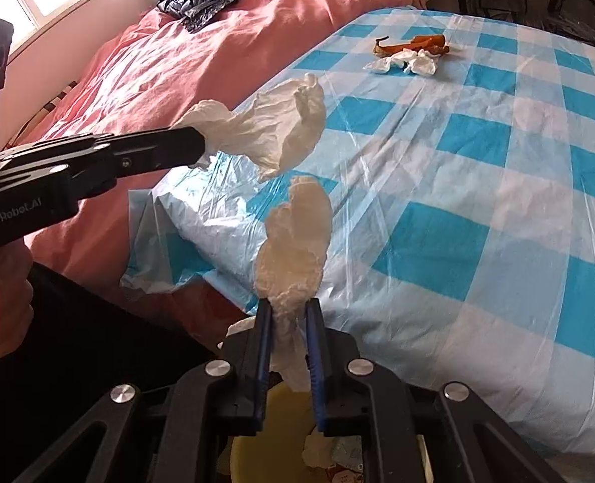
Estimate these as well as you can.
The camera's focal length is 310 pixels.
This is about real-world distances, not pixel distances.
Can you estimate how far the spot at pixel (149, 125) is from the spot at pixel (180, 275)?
The real-world distance between the spot at pixel (180, 275) and the spot at pixel (149, 125) is approximately 0.193 metres.
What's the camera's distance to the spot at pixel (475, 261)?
From the viewpoint of this photo, the spot at pixel (475, 261) is 0.146 metres away.
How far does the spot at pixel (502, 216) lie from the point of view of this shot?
The spot at pixel (502, 216) sits 0.155 metres from the camera.
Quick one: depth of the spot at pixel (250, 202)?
In this image, the depth of the spot at pixel (250, 202) is roughly 0.229 metres.
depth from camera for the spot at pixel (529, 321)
The spot at pixel (529, 321) is at a depth of 0.116 metres.
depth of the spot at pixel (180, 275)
The distance between the camera and the spot at pixel (180, 275) comes out to 0.300 metres.
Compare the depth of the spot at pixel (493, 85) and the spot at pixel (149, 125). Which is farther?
Comparing the spot at pixel (149, 125) and the spot at pixel (493, 85), the more distant object is the spot at pixel (149, 125).
